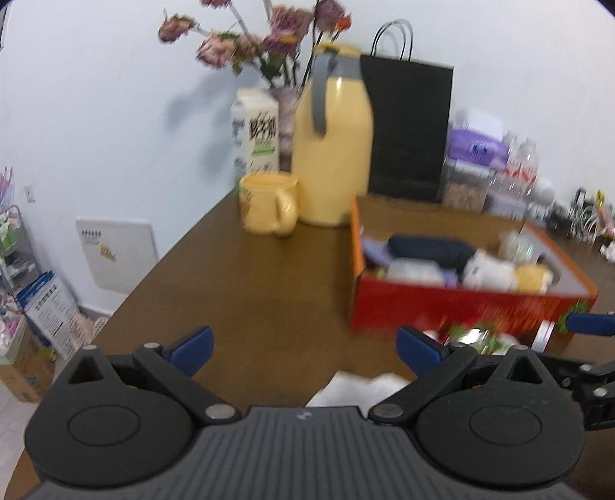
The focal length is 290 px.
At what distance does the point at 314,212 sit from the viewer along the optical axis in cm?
48.4

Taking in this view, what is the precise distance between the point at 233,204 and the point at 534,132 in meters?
0.802

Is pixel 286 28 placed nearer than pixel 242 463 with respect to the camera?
No

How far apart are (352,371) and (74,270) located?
4.505 feet

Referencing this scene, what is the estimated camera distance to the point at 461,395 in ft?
0.197

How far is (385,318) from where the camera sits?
25.8 centimetres

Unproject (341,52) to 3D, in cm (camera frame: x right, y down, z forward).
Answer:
(5.8, -32.4, 36.8)

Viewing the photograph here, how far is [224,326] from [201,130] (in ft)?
1.988

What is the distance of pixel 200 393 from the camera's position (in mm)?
66

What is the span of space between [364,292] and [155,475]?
224 millimetres

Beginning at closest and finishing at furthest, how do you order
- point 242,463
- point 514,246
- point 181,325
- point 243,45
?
point 242,463 < point 181,325 < point 514,246 < point 243,45

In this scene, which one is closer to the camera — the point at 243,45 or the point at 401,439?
the point at 401,439

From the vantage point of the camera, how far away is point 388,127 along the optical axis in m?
0.531

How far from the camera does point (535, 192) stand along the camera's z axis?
22.84 inches

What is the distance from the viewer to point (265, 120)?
1.647 ft

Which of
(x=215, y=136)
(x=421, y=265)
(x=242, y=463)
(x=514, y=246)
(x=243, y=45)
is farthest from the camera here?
(x=215, y=136)

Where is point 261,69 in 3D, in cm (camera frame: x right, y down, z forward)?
(-8.9, -37.8, 48.5)

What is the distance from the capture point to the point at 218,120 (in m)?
0.666

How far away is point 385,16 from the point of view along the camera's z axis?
47.7cm

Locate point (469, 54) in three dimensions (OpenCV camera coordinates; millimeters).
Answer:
(400, -494, 483)

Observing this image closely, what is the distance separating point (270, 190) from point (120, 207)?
28.24 inches

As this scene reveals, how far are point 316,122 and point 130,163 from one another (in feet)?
2.226
